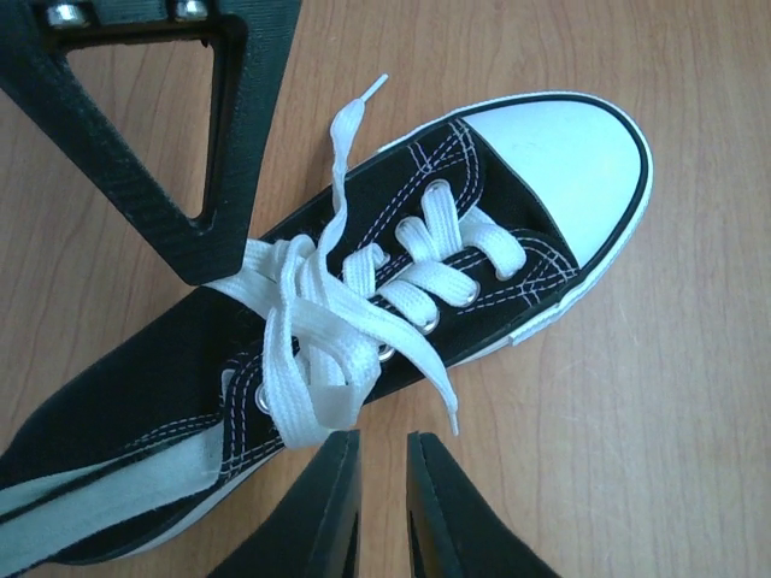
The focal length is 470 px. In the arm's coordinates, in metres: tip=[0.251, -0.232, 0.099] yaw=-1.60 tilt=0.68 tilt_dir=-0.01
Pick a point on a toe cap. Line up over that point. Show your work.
Toe cap: at (574, 151)
Spot straight below the gripper: (387, 436)
Error right in the picture ≈ 0.065 m
Error up in the picture ≈ 0.096 m
Picture right, in the arm's axes = (cos(yaw), sin(yaw)) = (cos(-1.60), sin(-1.60)) = (-0.029, -1.000)
Picture up, in the arm's axes = (-sin(yaw), cos(yaw)) = (1.000, -0.029)
Move = error right × picture right + error up × picture up = 0.065 × (-0.029, -1.000) + 0.096 × (1.000, -0.029) = (0.094, -0.068) m
New position = tip + move = (0.251, -0.232) + (0.094, -0.068) = (0.345, -0.300) m
Distance to move = √(0.094² + (-0.068)²) = 0.116 m
Lined up before the move (within 0.02 m)? 0.116 ≥ 0.02, so no
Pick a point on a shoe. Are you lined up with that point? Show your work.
Shoe: at (440, 252)
Spot straight below the gripper: (387, 436)
Error right in the picture ≈ 0.017 m
Error up in the picture ≈ 0.059 m
Picture right, in the arm's axes = (cos(yaw), sin(yaw)) = (cos(-1.60), sin(-1.60)) = (-0.029, -1.000)
Picture up, in the arm's axes = (-sin(yaw), cos(yaw)) = (1.000, -0.029)
Move = error right × picture right + error up × picture up = 0.017 × (-0.029, -1.000) + 0.059 × (1.000, -0.029) = (0.059, -0.019) m
New position = tip + move = (0.251, -0.232) + (0.059, -0.019) = (0.310, -0.251) m
Distance to move = √(0.059² + (-0.019)²) = 0.062 m
Lined up (within 0.02 m)? 0.062 ≥ 0.02, so no
